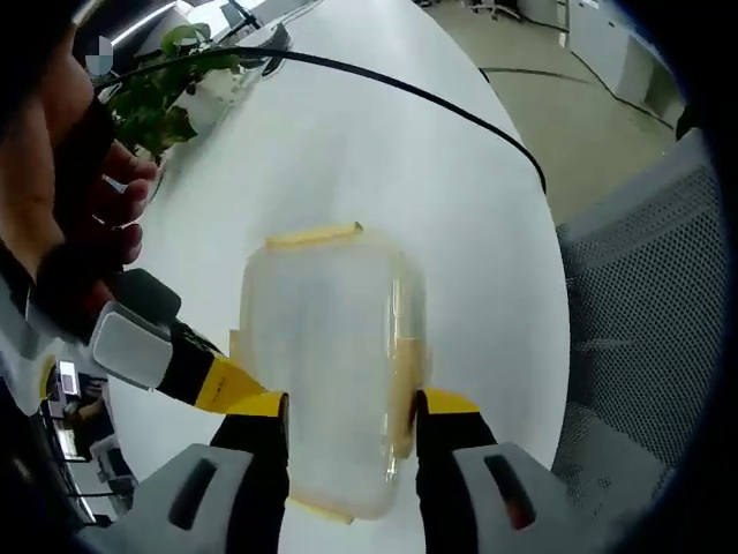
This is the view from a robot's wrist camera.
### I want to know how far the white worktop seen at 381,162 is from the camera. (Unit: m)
0.225 m.

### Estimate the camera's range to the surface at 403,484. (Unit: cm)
15.2 cm.

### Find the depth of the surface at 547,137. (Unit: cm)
82.6 cm.

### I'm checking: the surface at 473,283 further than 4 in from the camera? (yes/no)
Yes.

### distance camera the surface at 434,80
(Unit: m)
0.227 m.

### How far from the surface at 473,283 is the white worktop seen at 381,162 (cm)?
14.7 cm.

